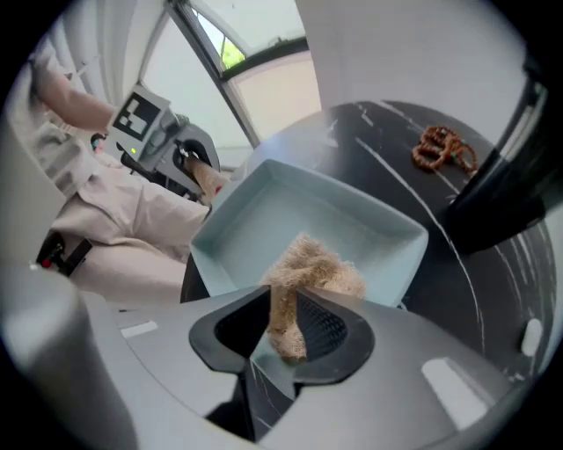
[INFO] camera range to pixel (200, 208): 16.9 inches.
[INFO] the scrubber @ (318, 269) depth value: 4.5 inches.
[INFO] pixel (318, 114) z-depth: 9.9 inches.
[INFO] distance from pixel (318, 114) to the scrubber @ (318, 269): 12.9 inches.
